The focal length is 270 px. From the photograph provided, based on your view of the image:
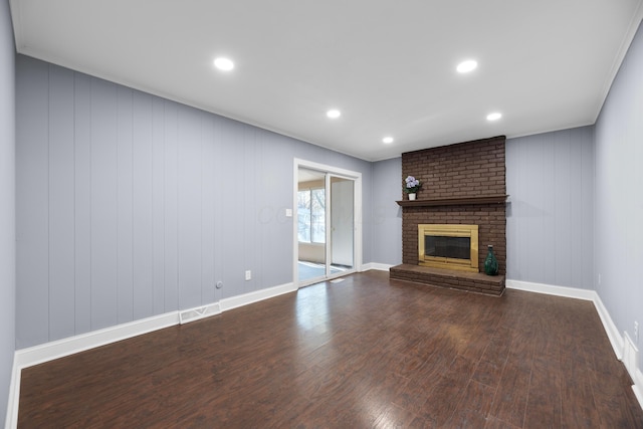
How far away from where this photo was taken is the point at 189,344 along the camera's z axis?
2566 millimetres

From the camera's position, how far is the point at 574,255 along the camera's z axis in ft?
13.1

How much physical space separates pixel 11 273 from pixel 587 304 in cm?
598

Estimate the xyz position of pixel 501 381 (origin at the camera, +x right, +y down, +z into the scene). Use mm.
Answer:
(1314, 1215, 1961)

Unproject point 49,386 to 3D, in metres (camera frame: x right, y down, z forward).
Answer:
(-1.94, 1.23, 1.92)

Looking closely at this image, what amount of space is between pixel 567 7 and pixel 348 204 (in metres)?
4.42

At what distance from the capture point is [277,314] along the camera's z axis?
10.9ft

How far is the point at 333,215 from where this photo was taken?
5656 millimetres

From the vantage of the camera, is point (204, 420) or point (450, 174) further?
point (450, 174)

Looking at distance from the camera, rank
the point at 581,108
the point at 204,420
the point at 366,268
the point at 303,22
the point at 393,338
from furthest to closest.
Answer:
the point at 366,268
the point at 581,108
the point at 393,338
the point at 303,22
the point at 204,420

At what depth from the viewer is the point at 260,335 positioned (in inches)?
108

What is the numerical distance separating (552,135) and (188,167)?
5.29 meters

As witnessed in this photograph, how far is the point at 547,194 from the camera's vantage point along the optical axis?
4219 mm

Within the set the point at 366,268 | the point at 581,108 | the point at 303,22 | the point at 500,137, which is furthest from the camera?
the point at 366,268

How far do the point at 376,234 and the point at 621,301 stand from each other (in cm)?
413

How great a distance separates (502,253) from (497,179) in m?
1.26

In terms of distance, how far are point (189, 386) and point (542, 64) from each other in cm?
391

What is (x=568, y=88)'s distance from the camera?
285cm

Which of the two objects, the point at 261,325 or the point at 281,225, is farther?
the point at 281,225

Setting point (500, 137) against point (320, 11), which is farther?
point (500, 137)

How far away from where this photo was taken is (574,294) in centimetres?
397

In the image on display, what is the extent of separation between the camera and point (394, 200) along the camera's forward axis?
5.91m

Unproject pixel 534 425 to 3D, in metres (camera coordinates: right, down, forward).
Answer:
(1.22, 1.21, 1.54)
